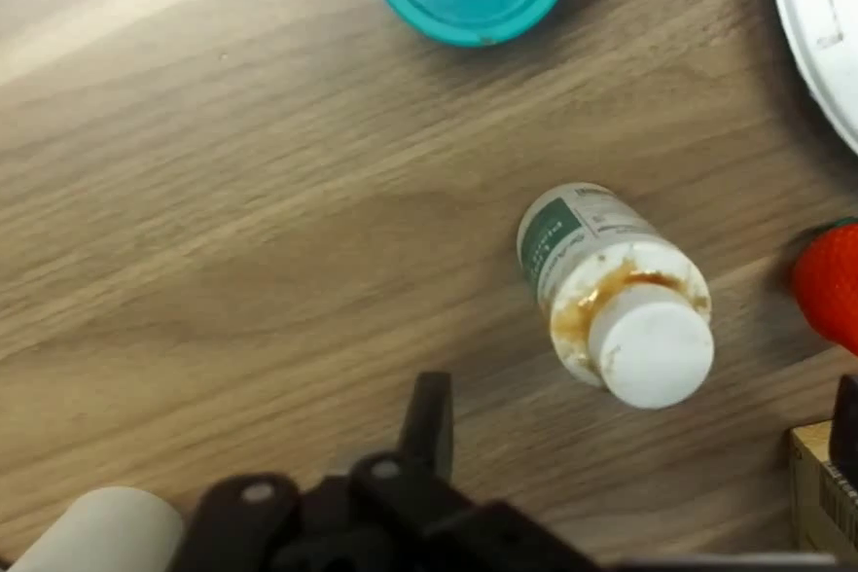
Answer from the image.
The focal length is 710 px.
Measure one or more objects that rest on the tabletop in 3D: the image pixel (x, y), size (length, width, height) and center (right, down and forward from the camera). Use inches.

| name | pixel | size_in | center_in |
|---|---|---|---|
| white plastic bottle | [626, 311] | [1.5, 1.4, 3.7] | [1.9, -0.2, 7.8] |

